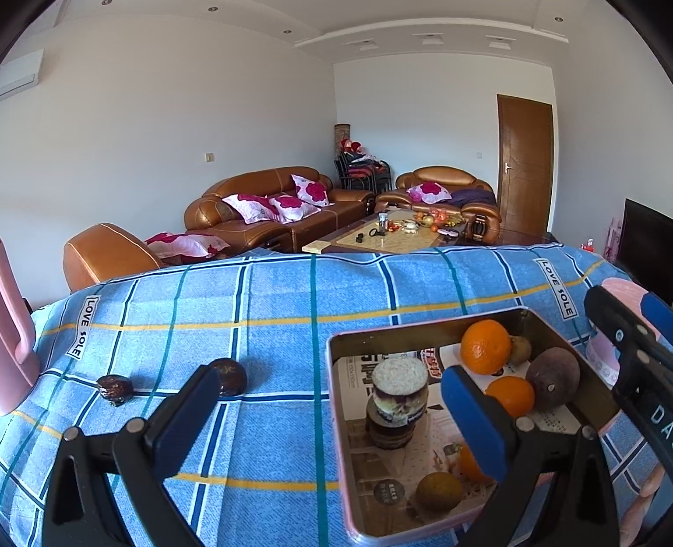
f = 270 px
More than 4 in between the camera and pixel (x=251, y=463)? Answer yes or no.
Yes.
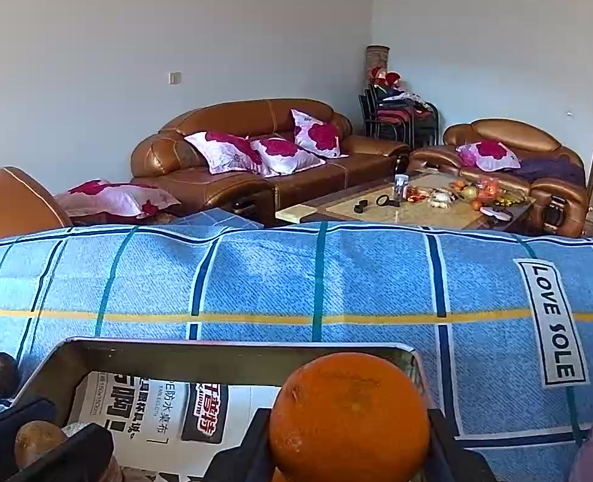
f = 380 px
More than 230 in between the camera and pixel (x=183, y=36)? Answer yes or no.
No.
